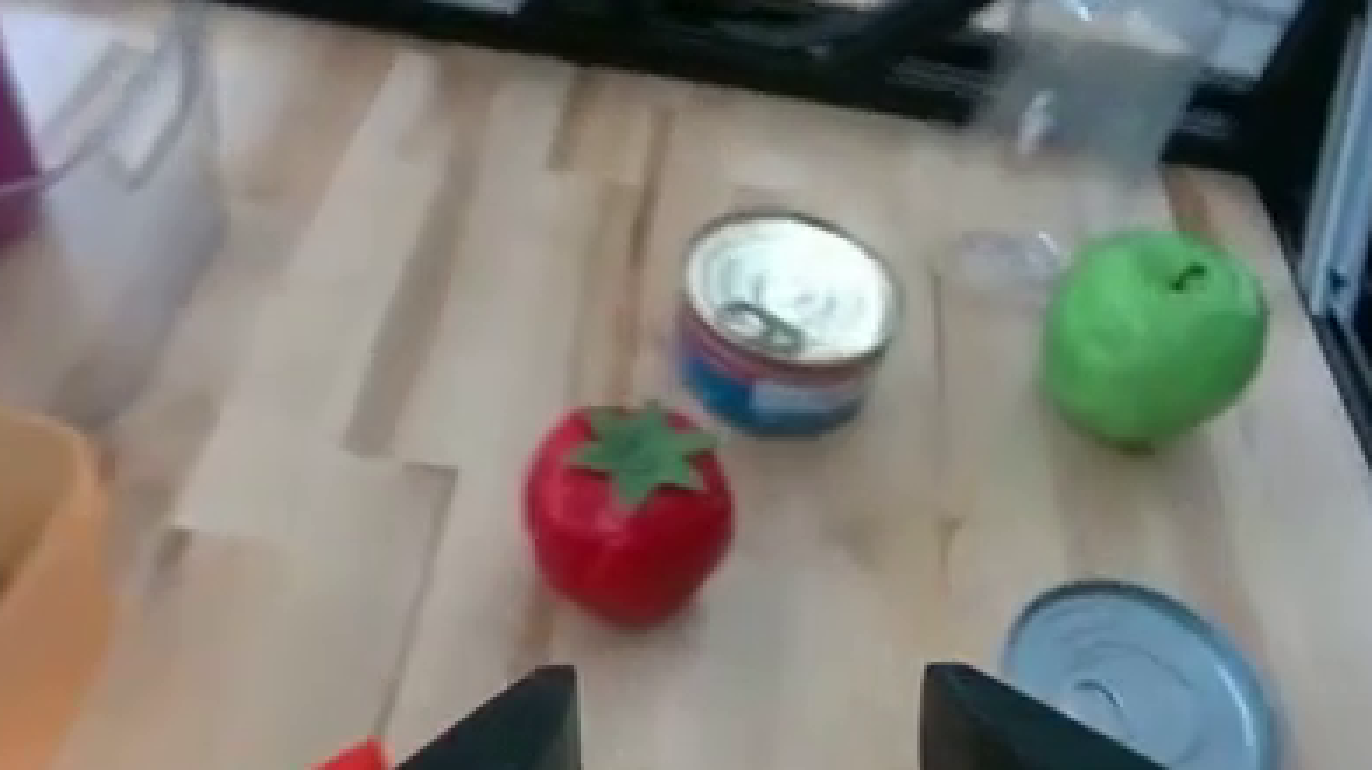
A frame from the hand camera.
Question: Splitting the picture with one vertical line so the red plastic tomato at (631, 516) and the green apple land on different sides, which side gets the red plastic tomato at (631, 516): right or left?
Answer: left

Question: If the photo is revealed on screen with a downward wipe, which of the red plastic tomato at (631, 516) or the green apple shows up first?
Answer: the green apple

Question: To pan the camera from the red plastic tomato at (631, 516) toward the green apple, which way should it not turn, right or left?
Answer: left

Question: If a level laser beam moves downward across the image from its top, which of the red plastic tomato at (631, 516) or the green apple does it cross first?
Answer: the green apple

